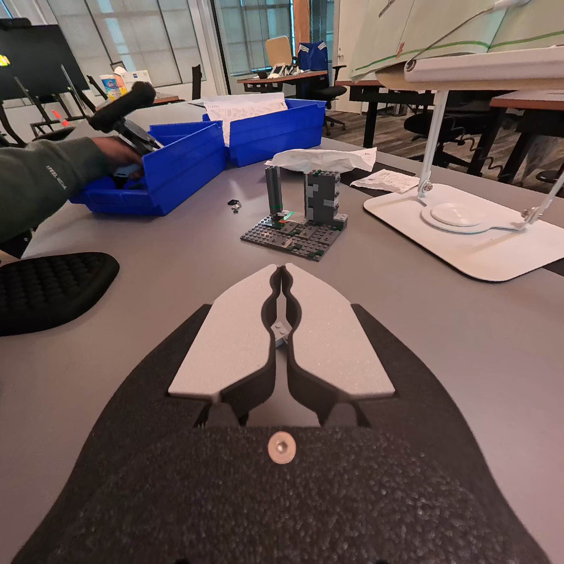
The surface at (334, 87) lies at roughly 353 cm from the camera.
Along the camera's viewing axis, the surface at (99, 31) is 483 cm out.
The camera's distance to the surface at (361, 211) comes out to 38 cm.
The surface at (279, 78) is farther from the camera than the surface at (304, 215) by 233 cm.
